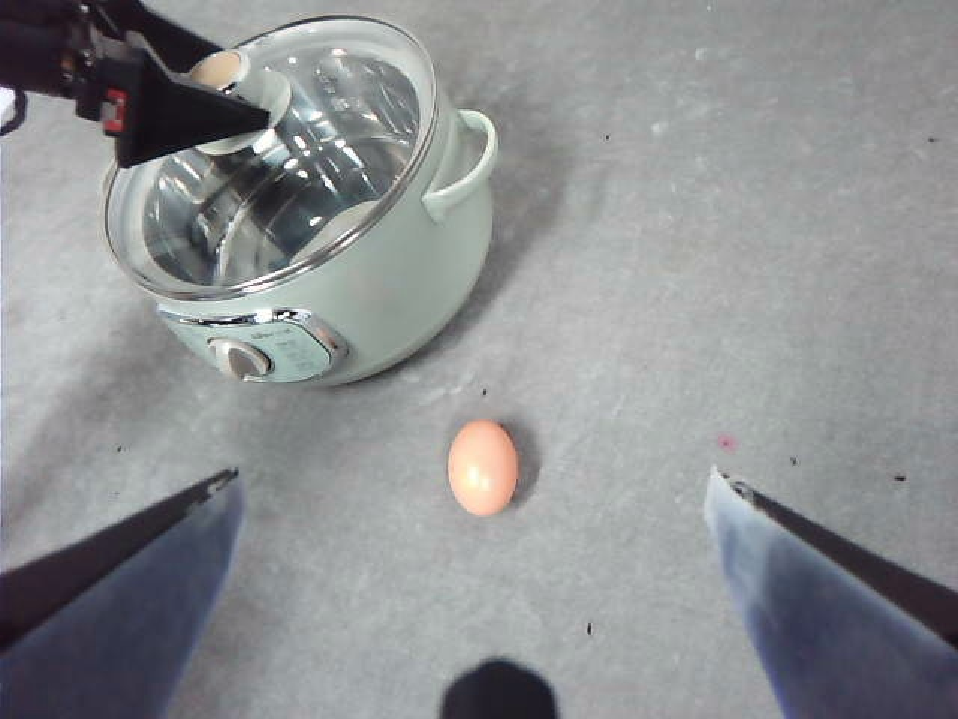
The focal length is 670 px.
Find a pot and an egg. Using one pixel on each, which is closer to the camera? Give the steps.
Pot: pixel (321, 195), depth ≈ 53.0 cm
Egg: pixel (482, 469), depth ≈ 39.4 cm
Compare the depths: 39.4 < 53.0
Answer: egg
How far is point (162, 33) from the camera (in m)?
0.43
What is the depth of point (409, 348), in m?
0.46
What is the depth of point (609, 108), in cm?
54.9
